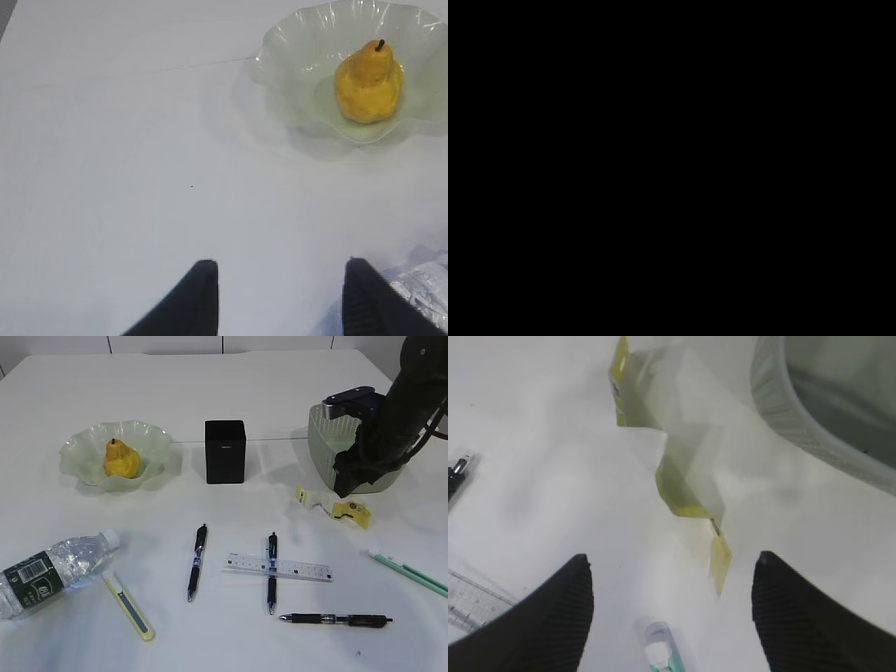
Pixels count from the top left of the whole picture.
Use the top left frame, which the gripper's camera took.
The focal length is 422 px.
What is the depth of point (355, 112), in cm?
42.3
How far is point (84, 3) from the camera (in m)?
0.631
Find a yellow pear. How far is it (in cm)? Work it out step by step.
Location: (369, 82)
Edge pixels: (369, 42), (369, 123)
Size in pixels = 123 - 42 = 81 px
Actual size ~ 8.0 cm
Depth = focal length * actual size / size in pixels = 422 * 8.0 / 81 = 41.7 cm
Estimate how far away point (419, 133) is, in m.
0.433
